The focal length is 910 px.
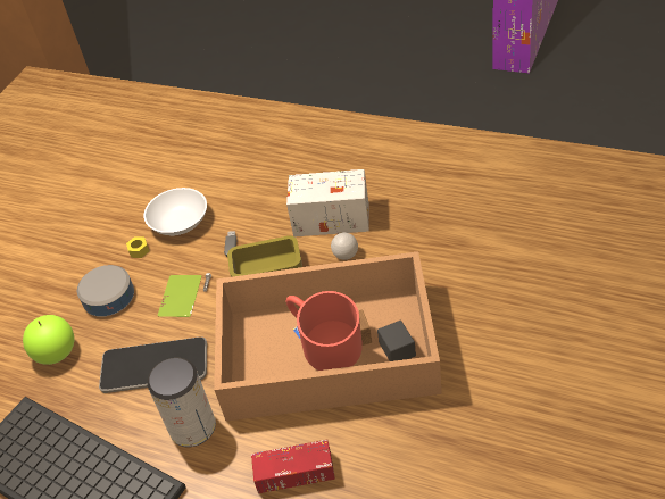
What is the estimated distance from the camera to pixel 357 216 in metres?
1.45

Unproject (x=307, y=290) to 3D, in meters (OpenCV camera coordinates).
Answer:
(-0.038, 0.061, 1.355)

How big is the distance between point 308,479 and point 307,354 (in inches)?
6.63

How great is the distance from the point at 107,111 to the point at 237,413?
31.87 inches

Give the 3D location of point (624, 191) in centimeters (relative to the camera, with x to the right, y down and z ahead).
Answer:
(46.8, -9.3, 146.5)

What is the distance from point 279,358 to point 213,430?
0.15 m

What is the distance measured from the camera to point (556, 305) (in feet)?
4.34

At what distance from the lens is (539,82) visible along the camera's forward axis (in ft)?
8.96

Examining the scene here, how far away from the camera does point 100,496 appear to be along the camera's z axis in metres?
1.17

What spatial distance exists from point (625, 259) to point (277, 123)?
682 millimetres

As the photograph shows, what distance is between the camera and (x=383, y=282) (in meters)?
1.35

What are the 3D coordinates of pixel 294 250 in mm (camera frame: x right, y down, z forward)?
(-59, 2, 1416)

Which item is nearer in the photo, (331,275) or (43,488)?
(43,488)

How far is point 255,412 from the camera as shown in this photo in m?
1.24

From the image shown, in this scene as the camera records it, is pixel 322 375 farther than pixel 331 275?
No

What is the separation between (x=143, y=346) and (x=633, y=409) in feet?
2.29

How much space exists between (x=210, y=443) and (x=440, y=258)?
45.6cm

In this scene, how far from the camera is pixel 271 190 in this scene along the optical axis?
5.151 ft

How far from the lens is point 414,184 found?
1.54m

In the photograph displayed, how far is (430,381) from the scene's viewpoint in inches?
47.93
